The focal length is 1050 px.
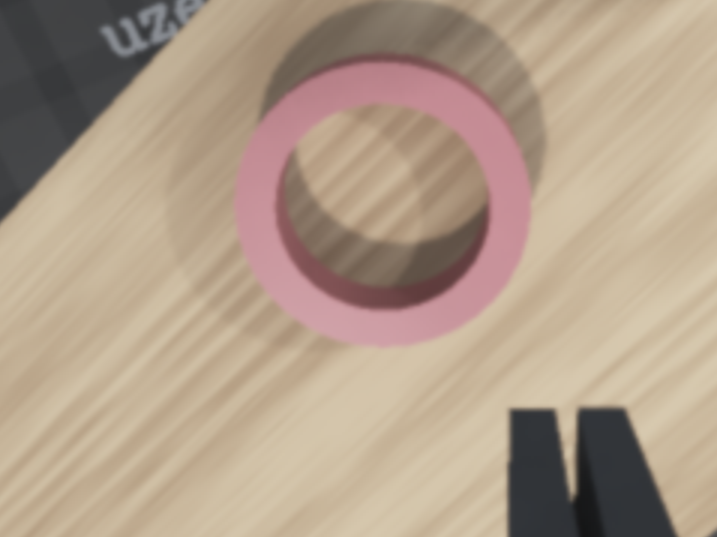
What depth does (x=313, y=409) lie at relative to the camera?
424 millimetres

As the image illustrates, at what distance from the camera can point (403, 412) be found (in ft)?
1.383

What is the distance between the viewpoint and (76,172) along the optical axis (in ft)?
1.306

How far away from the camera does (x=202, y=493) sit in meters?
0.440

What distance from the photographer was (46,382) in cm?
42.8

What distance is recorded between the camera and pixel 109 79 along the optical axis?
1.264 ft

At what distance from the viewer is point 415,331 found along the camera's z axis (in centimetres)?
38.3

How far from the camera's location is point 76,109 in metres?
0.390

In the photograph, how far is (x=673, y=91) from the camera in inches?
14.57
